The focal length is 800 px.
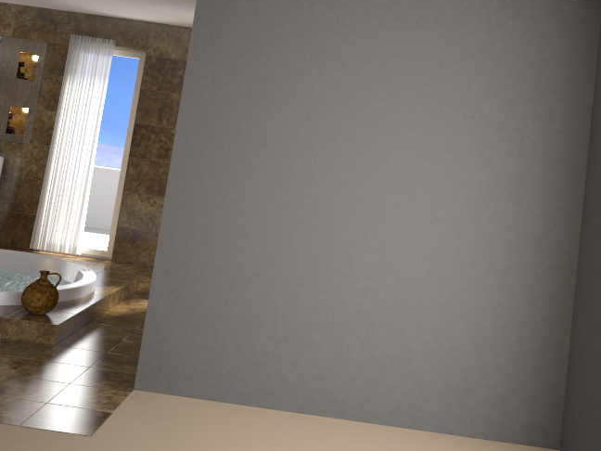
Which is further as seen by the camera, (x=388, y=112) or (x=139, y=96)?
(x=139, y=96)

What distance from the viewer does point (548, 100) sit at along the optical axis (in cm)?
445

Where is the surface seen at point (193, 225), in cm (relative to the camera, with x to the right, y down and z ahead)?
(-60, -1, 463)

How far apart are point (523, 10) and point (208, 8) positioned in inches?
71.8

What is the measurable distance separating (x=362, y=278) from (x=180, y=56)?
458cm

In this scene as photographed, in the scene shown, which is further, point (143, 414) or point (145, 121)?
point (145, 121)

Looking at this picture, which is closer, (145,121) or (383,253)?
(383,253)

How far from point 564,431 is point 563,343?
1.46 feet

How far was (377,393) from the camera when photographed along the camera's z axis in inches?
183

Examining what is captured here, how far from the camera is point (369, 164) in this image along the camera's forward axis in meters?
4.54

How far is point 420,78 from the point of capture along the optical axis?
4.48 meters

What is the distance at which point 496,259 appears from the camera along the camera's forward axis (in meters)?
4.55

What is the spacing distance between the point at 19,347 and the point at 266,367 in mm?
1612

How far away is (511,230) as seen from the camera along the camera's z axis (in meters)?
4.53

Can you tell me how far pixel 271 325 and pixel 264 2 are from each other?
5.92 ft

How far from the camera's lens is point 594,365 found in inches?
162

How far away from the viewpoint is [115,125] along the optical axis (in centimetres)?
2319

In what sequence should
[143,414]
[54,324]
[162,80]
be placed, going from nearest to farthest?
[143,414]
[54,324]
[162,80]

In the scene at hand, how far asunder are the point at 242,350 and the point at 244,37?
5.67ft

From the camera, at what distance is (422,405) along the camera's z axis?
464 centimetres

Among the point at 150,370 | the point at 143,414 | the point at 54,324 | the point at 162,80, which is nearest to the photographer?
the point at 143,414

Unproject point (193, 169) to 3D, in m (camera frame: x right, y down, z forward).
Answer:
(-0.60, -0.32, 4.60)

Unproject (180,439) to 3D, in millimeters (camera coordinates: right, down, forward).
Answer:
(-555, 972, 4112)
